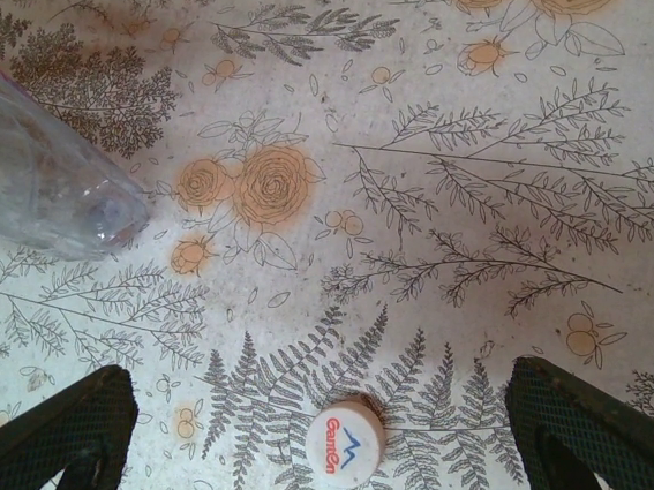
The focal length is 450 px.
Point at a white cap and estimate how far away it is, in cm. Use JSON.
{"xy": [346, 437], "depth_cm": 18.0}
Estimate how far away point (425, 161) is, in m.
0.208
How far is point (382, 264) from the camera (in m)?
0.203
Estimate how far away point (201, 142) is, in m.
0.245
